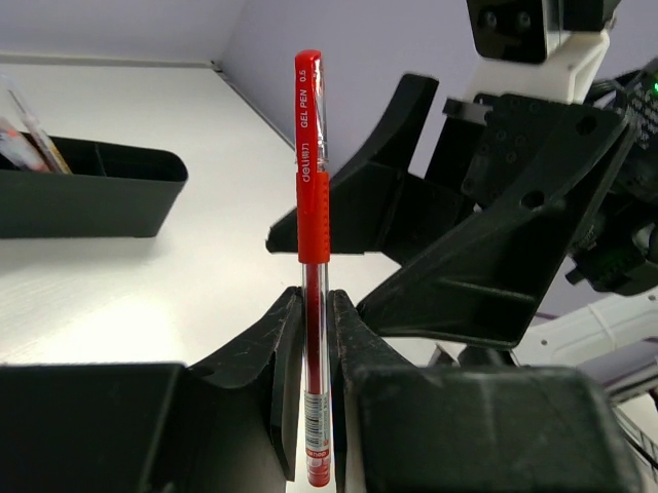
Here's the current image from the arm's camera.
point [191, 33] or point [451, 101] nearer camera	Point [451, 101].
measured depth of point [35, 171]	13.1 inches.
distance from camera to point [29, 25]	22.0 inches.
